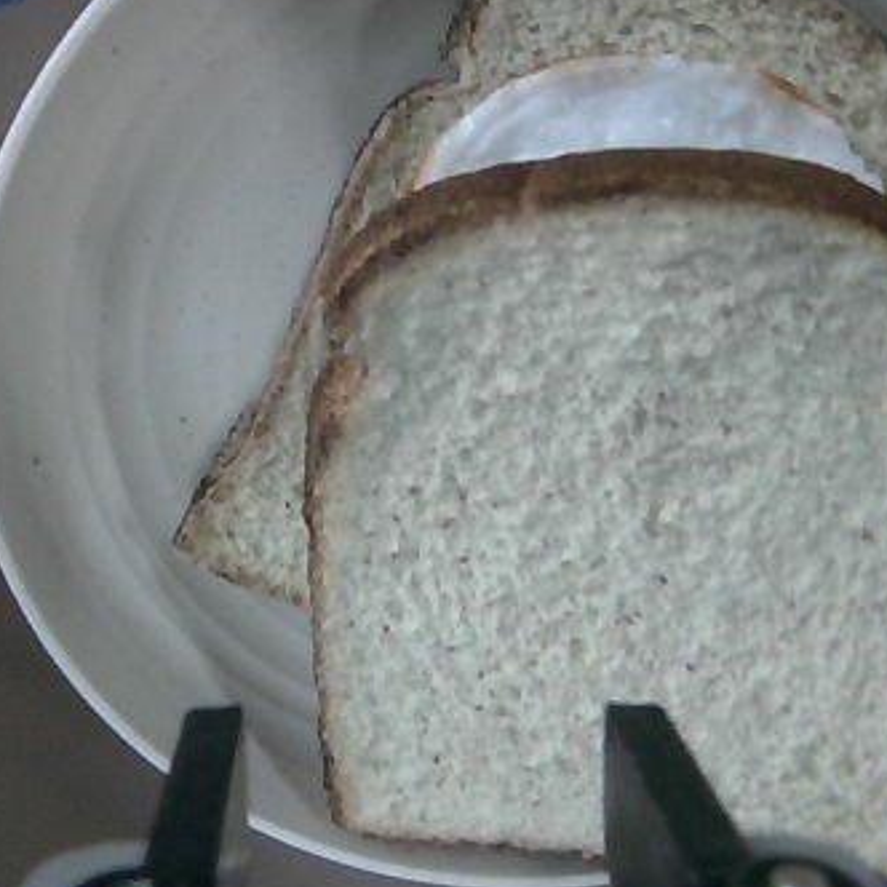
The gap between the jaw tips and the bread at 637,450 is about 0.061 metres.
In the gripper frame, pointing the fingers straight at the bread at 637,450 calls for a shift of 0.035 metres right and 0.035 metres up.
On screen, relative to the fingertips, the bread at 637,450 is higher.
